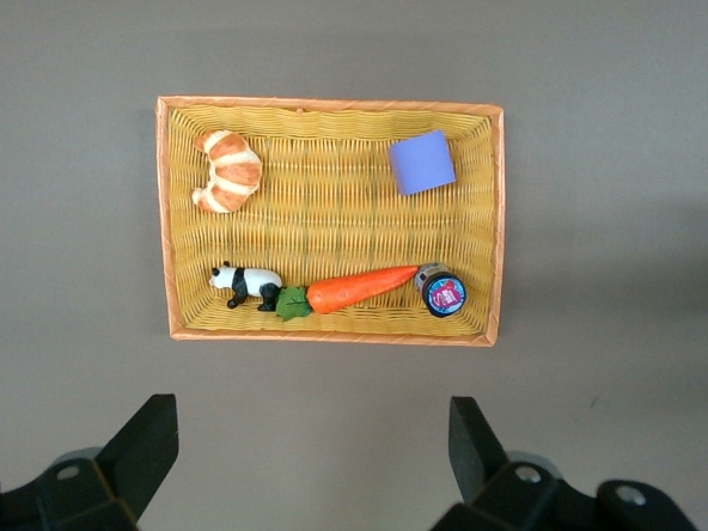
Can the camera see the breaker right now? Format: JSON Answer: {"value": false}
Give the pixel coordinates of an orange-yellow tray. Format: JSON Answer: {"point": [328, 107]}
